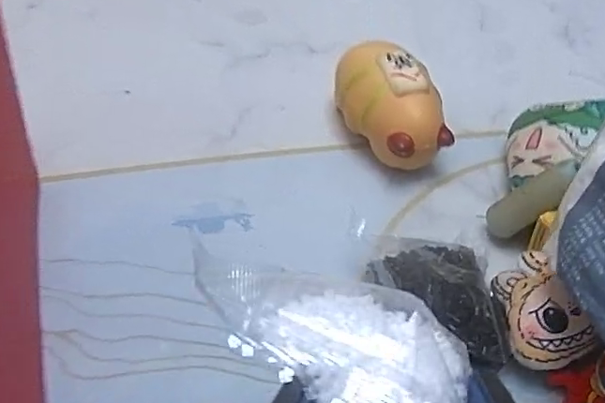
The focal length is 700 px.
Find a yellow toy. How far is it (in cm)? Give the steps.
Pixel: (385, 95)
Endpoints: (348, 127), (433, 83)
Span in the image = √((433 - 348)² + (127 - 83)²) = 96 px
True span ≈ 4.7 cm
Depth = focal length × true span / span in the image = 700 × 4.7 / 96 = 34.3 cm
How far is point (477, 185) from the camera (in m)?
0.354
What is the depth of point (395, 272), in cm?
29.2
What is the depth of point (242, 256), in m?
0.299
